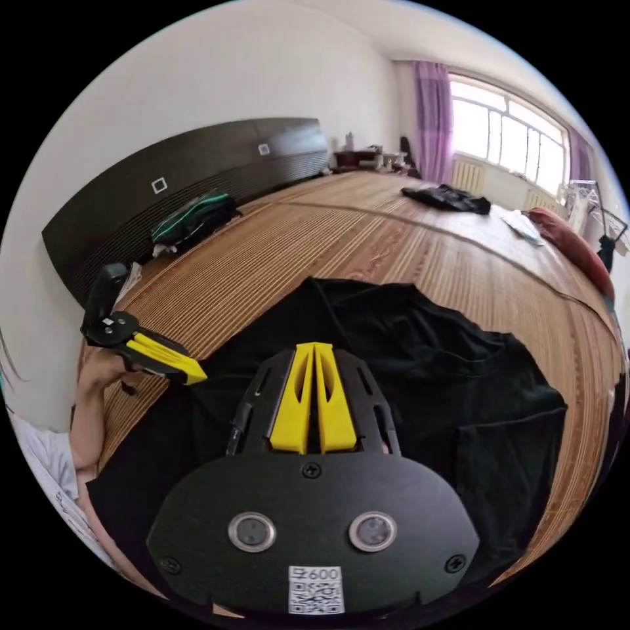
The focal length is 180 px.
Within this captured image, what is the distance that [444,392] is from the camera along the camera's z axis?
0.243m

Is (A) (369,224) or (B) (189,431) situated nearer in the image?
(B) (189,431)

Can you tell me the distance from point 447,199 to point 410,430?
1.206 m

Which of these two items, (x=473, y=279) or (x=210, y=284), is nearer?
(x=473, y=279)

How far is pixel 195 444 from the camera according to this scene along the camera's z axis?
24.7cm

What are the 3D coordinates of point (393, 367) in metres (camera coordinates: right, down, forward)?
(0.132, 0.074, 0.286)

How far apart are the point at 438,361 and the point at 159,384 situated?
1.954 feet

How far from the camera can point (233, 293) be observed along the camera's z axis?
0.489 meters

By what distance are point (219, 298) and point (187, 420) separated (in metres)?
0.335

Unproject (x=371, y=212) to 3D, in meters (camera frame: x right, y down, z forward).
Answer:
(0.257, -0.497, 0.723)

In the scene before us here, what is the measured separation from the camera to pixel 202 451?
0.786 feet

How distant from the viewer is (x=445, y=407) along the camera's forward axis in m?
0.229

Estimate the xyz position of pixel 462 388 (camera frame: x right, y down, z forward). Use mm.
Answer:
(247, 109, 237)

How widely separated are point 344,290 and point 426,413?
0.993ft

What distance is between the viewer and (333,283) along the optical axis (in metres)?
0.433

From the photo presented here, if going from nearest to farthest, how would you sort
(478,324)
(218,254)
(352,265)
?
(478,324) → (352,265) → (218,254)

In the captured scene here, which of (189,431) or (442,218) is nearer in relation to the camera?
(189,431)

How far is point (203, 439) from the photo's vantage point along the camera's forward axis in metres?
0.254

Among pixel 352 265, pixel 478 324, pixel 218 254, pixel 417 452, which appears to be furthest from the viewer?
pixel 218 254

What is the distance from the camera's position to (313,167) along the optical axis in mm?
1734

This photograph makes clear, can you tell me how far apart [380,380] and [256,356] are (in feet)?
0.767

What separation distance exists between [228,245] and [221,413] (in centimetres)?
68.5

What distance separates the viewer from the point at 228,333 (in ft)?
1.319
